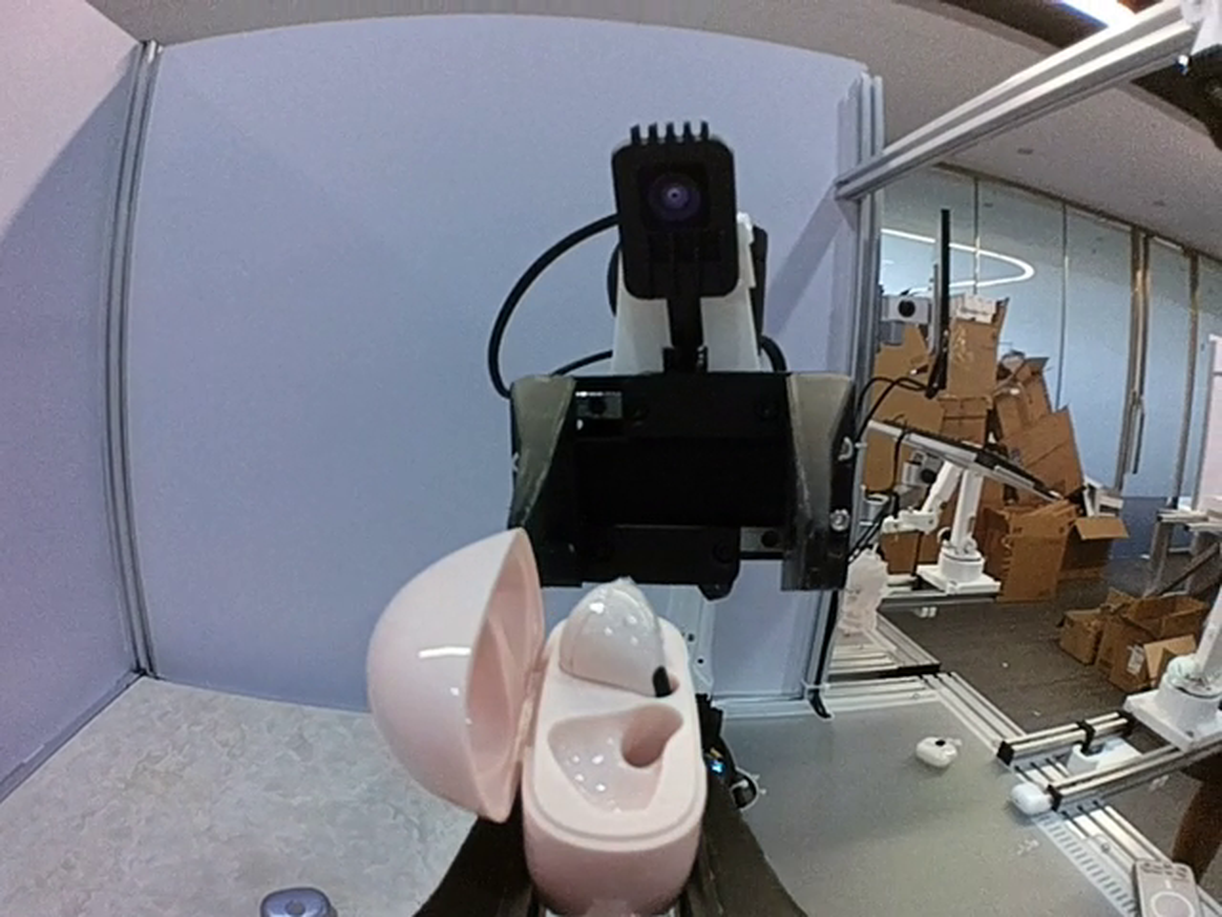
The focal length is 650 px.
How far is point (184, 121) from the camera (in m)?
0.71
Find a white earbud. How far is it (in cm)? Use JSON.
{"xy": [613, 631], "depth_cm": 8.2}
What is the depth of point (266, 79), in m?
0.71
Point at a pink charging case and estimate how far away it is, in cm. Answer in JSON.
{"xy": [482, 715], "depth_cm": 6.5}
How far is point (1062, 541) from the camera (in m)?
3.35
